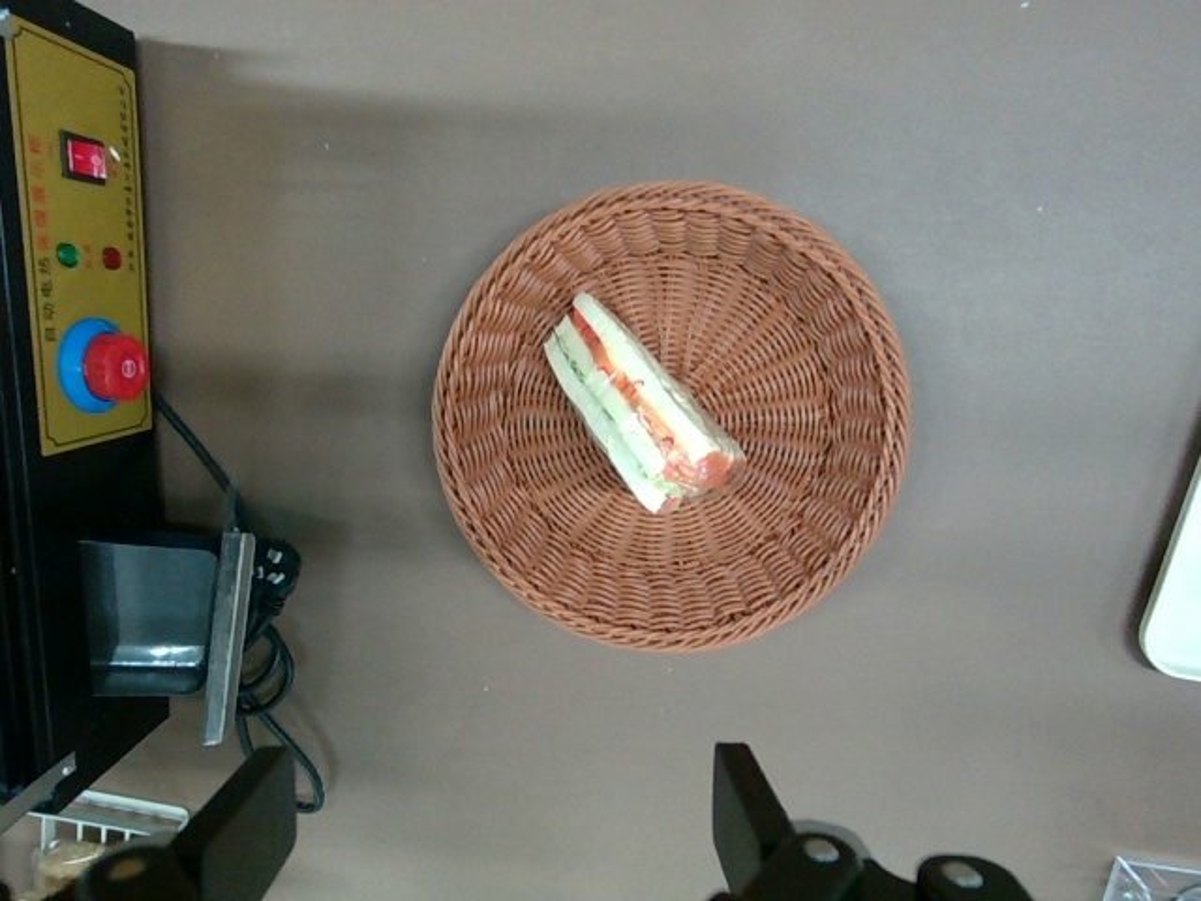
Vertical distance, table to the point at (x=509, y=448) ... 15 mm.
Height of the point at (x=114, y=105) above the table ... 32 mm.
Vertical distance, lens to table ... 500 mm.
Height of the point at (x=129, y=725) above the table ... 53 mm.
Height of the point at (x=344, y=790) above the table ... 0 mm.
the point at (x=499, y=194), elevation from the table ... 0 mm.
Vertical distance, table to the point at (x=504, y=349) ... 24 mm.
